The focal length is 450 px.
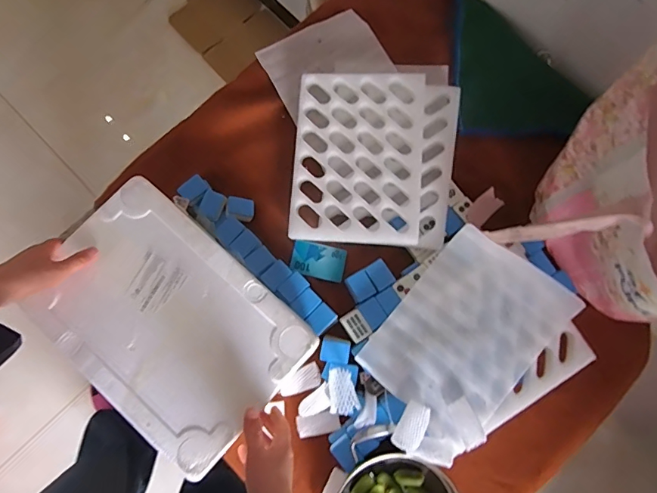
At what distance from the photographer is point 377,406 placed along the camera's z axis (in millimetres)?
658

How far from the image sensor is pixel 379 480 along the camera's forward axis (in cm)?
66.2

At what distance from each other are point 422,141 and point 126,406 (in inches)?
21.67

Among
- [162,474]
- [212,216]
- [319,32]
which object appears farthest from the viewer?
[162,474]

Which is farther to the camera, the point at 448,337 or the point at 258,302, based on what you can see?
the point at 448,337

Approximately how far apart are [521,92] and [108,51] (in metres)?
1.256

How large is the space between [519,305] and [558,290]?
0.055 meters

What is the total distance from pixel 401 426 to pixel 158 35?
4.460ft

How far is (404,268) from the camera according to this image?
2.340ft

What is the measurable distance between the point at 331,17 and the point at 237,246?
1.495 feet

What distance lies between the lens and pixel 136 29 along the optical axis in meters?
1.419

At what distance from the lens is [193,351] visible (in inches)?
22.53

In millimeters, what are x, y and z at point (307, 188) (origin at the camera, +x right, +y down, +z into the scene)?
(-34, -93, 720)

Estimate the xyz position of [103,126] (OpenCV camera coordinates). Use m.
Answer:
(-0.697, -0.372, 1.391)

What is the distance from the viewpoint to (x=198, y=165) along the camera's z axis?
0.770m

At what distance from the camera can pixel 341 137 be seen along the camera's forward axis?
0.727m

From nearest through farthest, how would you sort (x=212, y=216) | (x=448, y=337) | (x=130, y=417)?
(x=130, y=417), (x=448, y=337), (x=212, y=216)

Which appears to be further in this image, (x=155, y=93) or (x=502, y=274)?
(x=155, y=93)

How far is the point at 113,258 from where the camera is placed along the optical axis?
23.21 inches

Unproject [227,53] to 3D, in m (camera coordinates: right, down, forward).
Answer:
(-0.326, -0.621, 1.443)

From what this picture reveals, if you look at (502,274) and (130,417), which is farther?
(502,274)

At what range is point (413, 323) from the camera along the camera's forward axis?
647 millimetres

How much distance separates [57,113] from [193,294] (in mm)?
1105
